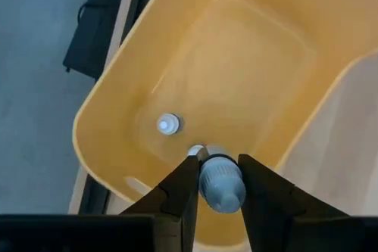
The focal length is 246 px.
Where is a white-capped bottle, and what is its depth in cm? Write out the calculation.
Position in the image: (169, 124)
Endpoints: (158, 124), (180, 124)
Apparent span = 180 - 158 = 22 px
Real span: about 1.9 cm
Distance = focal length * real span / apparent span = 246 * 1.9 / 22 = 21.2 cm
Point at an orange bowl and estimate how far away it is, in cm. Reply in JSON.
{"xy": [271, 74], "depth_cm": 23.4}
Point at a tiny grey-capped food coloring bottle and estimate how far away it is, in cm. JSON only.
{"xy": [219, 184], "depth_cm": 8.3}
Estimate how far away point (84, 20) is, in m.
0.593
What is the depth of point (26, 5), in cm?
106.5
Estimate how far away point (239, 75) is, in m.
0.235
